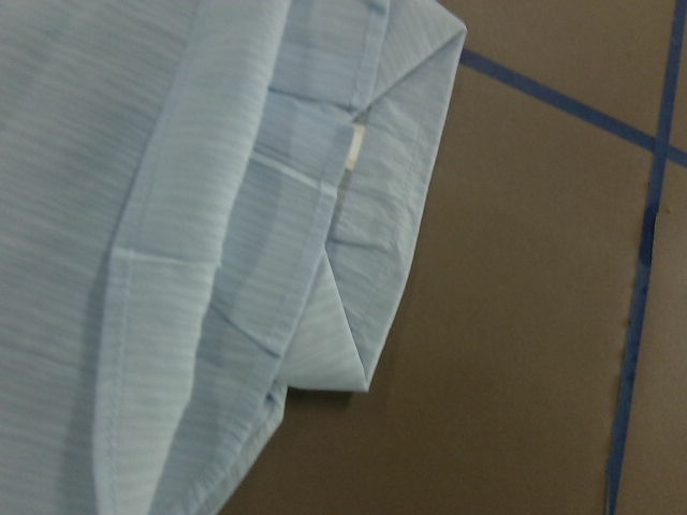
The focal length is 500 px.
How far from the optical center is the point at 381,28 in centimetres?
26.0

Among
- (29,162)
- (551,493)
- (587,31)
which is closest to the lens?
(29,162)

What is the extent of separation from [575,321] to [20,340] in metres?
0.269

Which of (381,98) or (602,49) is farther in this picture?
(602,49)

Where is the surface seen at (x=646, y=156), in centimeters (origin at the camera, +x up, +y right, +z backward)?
(6.3, 18.9, -31.0)

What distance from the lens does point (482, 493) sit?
0.244 m

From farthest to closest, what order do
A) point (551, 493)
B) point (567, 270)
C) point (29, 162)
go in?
point (567, 270) → point (551, 493) → point (29, 162)

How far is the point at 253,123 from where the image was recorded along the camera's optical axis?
23.0cm

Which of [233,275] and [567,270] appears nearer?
[233,275]

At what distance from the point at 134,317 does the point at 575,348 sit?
0.226 m

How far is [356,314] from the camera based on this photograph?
237 mm

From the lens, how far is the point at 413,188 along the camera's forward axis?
254 mm

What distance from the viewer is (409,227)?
0.250m

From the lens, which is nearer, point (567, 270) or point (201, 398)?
point (201, 398)

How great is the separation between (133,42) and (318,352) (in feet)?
0.542

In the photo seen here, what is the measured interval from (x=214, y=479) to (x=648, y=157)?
0.308 m

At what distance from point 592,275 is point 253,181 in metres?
0.196

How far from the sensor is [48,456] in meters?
0.194

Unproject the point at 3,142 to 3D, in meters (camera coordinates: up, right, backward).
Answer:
(0.048, -0.143, -0.208)

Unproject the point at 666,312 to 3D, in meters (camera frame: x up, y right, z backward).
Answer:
(-0.034, 0.190, -0.294)

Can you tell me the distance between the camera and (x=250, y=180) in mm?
233

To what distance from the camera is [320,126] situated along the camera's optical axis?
0.804ft

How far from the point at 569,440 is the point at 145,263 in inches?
9.05
